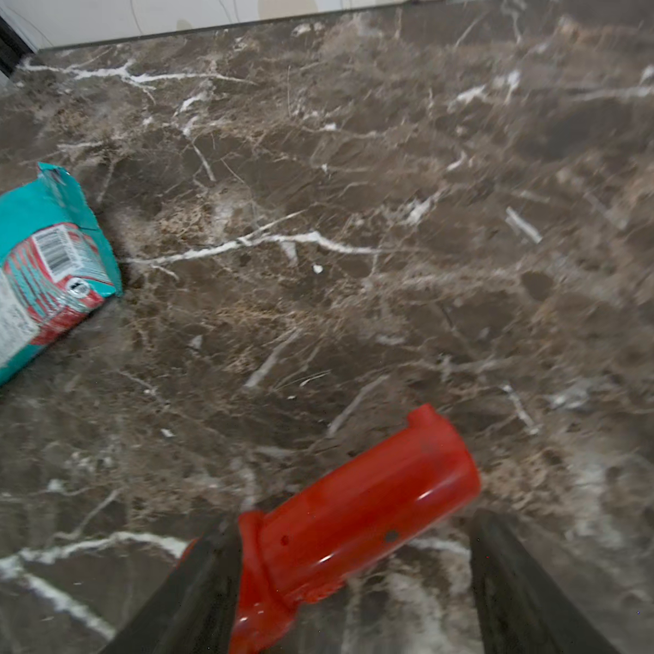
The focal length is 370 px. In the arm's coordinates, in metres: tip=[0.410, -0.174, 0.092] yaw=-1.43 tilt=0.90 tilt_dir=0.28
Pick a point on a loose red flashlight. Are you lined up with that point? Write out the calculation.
Loose red flashlight: at (373, 498)
Going straight down, the gripper lands at: (376, 522)
Gap right in the picture ≈ -0.001 m
Gap up in the picture ≈ 0.008 m
Picture right, in the arm's axes = (cos(yaw), sin(yaw)) = (cos(-1.43), sin(-1.43)) = (0.140, -0.990)
Picture up, in the arm's axes = (-sin(yaw), cos(yaw)) = (0.990, 0.140)
Move = gap right × picture right + gap up × picture up = -0.001 × (0.140, -0.990) + 0.008 × (0.990, 0.140) = (0.008, 0.002) m
Target = tip + move = (0.410, -0.174) + (0.008, 0.002) = (0.418, -0.172) m
Distance to move = √(0.008² + 0.002²) = 0.008 m
Lined up (within 0.02 m)? 0.008 < 0.02, so yes
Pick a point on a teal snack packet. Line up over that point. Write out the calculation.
Teal snack packet: at (0, 306)
Going straight down, the gripper lands at: (376, 522)
Gap right in the picture ≈ -0.228 m
Gap up in the picture ≈ 0.109 m
Picture right, in the arm's axes = (cos(yaw), sin(yaw)) = (cos(-1.43), sin(-1.43)) = (0.140, -0.990)
Picture up, in the arm's axes = (-sin(yaw), cos(yaw)) = (0.990, 0.140)
Move = gap right × picture right + gap up × picture up = -0.228 × (0.140, -0.990) + 0.109 × (0.990, 0.140) = (0.076, 0.241) m
Target = tip + move = (0.410, -0.174) + (0.076, 0.241) = (0.486, 0.067) m
Distance to move = √(0.076² + 0.241²) = 0.253 m
Lined up before moving (within 0.02 m)? 0.253 ≥ 0.02, so no
